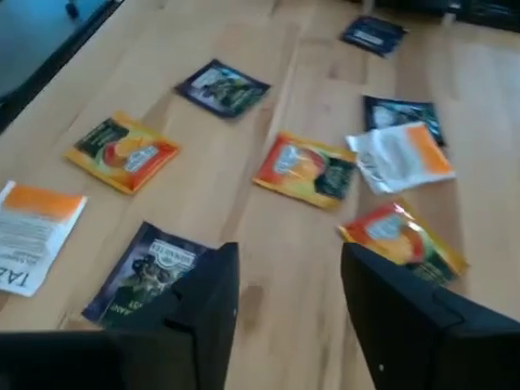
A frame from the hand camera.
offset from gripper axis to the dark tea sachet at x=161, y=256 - 8.4 centimetres left, then 7.4 centimetres down.
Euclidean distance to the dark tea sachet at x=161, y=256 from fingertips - 16.9 centimetres.
